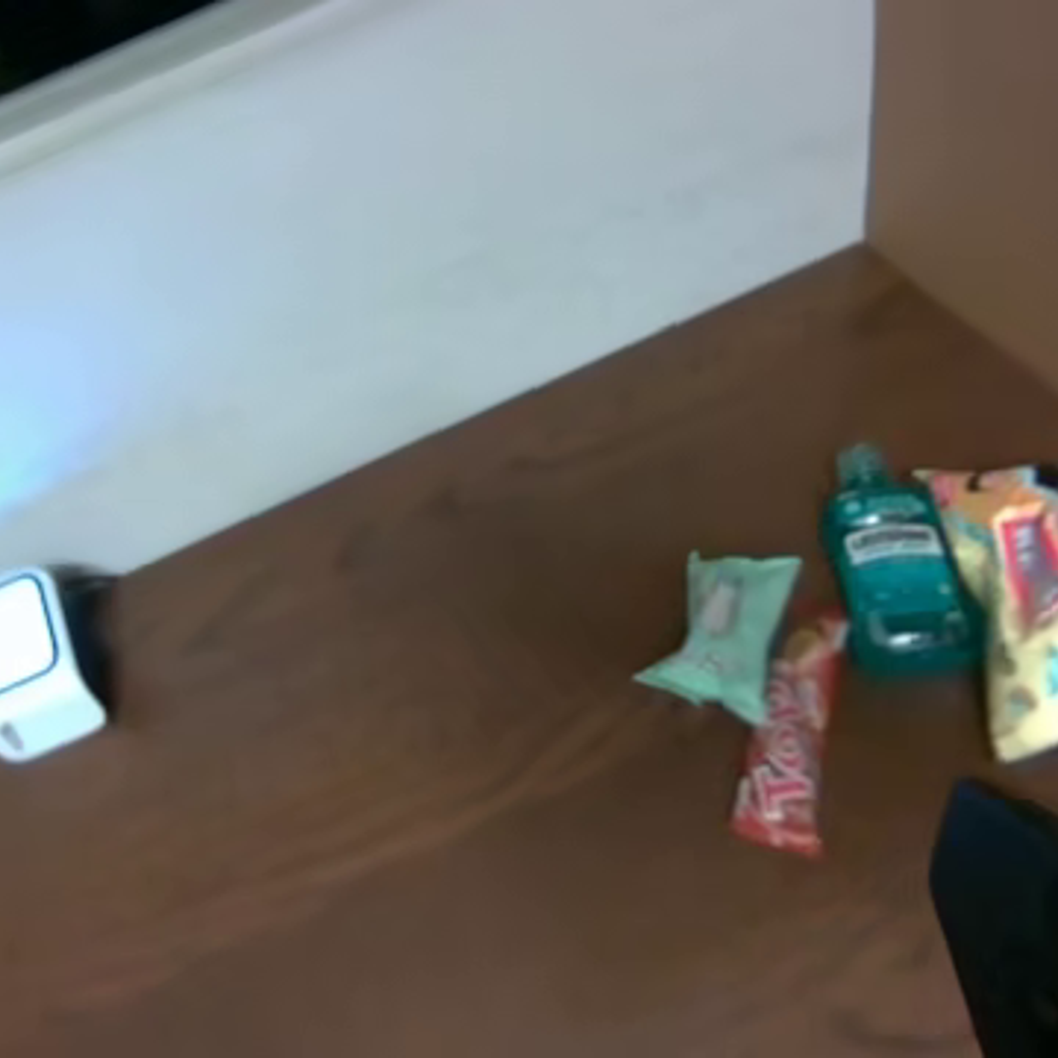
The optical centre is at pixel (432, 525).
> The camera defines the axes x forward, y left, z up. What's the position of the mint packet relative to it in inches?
[24.9, -7.5, -2.9]
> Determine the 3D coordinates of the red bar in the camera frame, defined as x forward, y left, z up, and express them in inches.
[22.7, -8.5, -5.9]
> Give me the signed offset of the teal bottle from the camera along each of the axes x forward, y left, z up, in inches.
[24.4, -12.0, -1.5]
